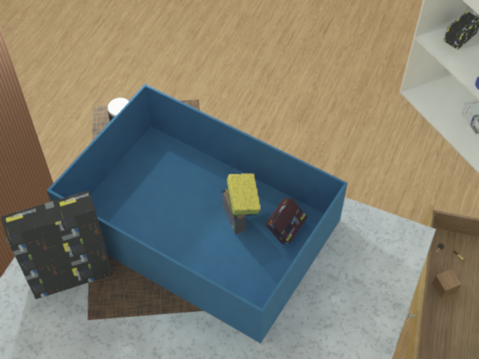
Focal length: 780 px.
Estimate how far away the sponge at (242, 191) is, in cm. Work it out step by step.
Physical size ≈ 10.7 cm
Endpoints: (239, 174), (246, 214)
Apparent size = √((246 - 239)² + (214 - 174)²) = 41 px
Depth = focal length × physical size / apparent size = 780 × 10.7 / 41 = 203.6 cm
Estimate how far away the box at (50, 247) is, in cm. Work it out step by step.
Physical size ≈ 19.3 cm
Endpoints: (16, 258), (101, 233)
Apparent size = √((101 - 16)² + (258 - 233)²) = 89 px
Depth = focal length × physical size / apparent size = 780 × 19.3 / 89 = 169.1 cm
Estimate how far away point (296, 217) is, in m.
1.970
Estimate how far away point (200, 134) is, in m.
2.080
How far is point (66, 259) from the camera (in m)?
1.794
